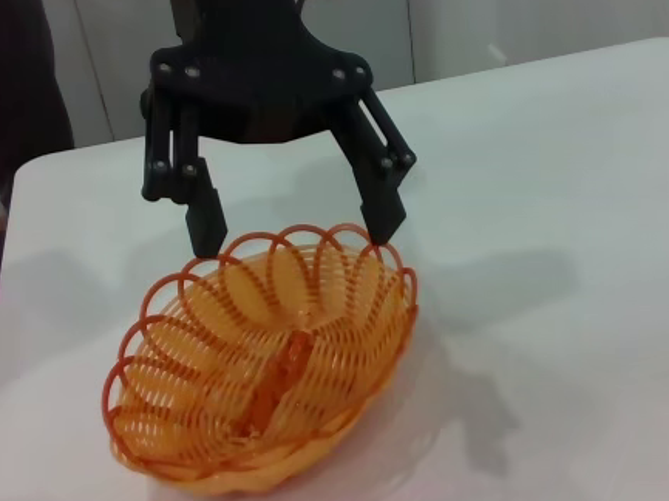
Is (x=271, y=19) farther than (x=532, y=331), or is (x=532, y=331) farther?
(x=532, y=331)

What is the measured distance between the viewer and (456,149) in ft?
2.322

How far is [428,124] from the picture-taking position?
0.750 m

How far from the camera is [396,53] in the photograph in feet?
7.475

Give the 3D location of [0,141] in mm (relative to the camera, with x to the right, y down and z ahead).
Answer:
(-547, -179, 1548)

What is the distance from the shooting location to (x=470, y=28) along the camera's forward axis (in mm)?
1678

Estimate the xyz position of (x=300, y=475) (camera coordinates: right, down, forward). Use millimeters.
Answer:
(-16, 103, 437)

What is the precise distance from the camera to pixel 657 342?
0.496 m

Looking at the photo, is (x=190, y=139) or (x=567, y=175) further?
(x=567, y=175)

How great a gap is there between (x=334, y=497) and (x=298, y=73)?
0.188 meters

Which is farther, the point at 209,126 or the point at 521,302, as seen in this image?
the point at 521,302

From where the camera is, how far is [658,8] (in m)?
0.955

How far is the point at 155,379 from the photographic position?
46.8 centimetres

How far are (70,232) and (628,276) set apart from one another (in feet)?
1.213

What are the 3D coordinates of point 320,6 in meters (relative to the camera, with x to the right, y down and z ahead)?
(-0.033, -0.578, 2.198)

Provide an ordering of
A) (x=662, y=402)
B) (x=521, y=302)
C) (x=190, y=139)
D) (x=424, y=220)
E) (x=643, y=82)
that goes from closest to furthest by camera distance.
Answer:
(x=190, y=139), (x=662, y=402), (x=521, y=302), (x=424, y=220), (x=643, y=82)

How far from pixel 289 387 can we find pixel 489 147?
0.309 m

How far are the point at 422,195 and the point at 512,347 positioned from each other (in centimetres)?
17.6

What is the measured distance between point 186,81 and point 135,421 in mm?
166

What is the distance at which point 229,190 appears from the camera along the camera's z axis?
0.680 m

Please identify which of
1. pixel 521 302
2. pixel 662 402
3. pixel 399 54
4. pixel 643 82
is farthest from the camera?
pixel 399 54

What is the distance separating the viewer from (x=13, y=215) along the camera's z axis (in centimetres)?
68.2

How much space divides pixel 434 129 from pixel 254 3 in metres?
0.357
